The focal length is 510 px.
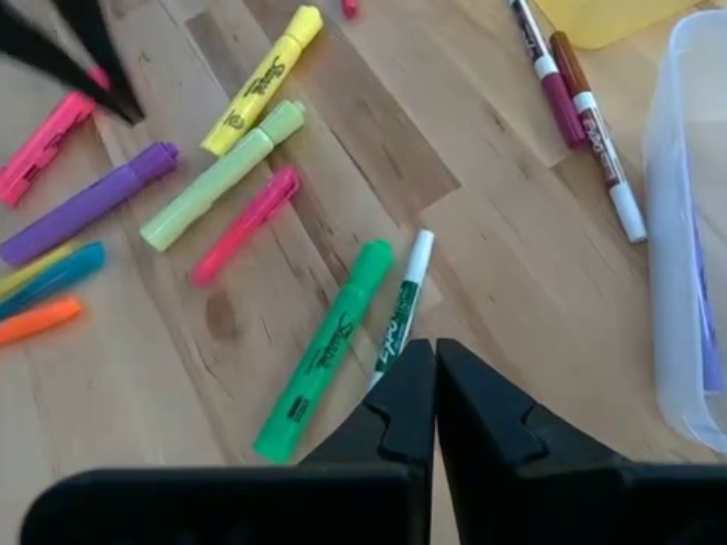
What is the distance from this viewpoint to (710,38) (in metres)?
0.214

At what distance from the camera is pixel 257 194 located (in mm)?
296

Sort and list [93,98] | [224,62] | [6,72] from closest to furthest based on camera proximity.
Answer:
[93,98]
[224,62]
[6,72]

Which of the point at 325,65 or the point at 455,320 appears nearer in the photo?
the point at 455,320

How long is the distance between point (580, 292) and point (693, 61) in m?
0.122

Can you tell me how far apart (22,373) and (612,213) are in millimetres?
340

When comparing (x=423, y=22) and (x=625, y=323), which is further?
(x=423, y=22)

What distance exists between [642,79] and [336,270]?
0.204 metres

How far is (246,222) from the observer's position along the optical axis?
0.953 ft

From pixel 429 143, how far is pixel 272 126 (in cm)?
9.4

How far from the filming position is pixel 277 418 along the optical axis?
24.1 cm

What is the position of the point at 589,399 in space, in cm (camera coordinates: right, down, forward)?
(10.5, 5.9, 22.7)

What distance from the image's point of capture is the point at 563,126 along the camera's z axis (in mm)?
271

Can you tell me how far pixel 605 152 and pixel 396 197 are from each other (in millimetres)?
113

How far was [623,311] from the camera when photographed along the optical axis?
9.31 inches

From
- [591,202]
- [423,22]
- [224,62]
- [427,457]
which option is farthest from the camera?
[224,62]

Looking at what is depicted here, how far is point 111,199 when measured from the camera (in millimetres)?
312

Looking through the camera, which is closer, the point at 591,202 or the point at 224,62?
the point at 591,202

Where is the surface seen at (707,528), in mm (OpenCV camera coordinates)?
(25, 19, 35)

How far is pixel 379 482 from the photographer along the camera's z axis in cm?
3.5

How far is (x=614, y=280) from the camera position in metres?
0.242

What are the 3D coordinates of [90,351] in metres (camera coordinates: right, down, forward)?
(-0.154, 0.045, 0.293)

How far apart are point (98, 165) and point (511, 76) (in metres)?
0.270
